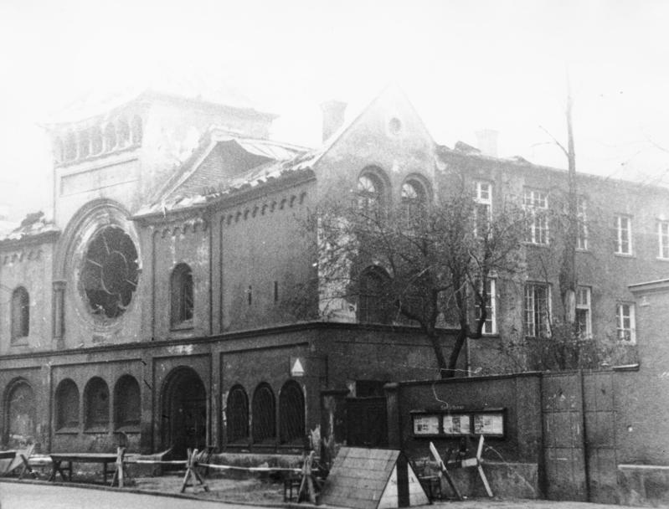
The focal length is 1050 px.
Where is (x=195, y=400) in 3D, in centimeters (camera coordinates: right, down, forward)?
(-459, 482, 3469)

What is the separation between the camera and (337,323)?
28938 mm

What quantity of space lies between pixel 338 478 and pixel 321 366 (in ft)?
26.0

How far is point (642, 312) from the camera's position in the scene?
20125mm

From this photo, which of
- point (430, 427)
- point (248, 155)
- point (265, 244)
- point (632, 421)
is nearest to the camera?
point (632, 421)

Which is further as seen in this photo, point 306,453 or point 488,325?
point 488,325

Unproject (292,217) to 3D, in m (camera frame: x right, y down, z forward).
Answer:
(-1.20, -1.07, 30.06)

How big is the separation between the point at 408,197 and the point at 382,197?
37.2 inches

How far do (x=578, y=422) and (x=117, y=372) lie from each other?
20.0m

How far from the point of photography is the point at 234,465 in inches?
1220

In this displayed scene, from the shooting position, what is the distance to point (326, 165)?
2947 centimetres

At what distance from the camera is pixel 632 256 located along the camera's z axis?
125 ft

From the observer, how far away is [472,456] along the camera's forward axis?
2294 cm

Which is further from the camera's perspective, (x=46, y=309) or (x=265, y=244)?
(x=46, y=309)

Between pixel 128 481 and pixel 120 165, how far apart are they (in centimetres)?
1269

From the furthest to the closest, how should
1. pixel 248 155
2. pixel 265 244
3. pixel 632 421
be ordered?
pixel 248 155 → pixel 265 244 → pixel 632 421

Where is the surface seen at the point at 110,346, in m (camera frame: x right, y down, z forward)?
(-7.84, 3.20, 36.72)

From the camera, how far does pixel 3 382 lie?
40812 mm

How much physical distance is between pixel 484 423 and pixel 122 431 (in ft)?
54.9

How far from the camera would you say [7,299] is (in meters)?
41.3

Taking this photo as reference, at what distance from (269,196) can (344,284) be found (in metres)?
4.06

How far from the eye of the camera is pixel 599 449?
66.6ft

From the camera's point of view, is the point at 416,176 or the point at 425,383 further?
the point at 416,176
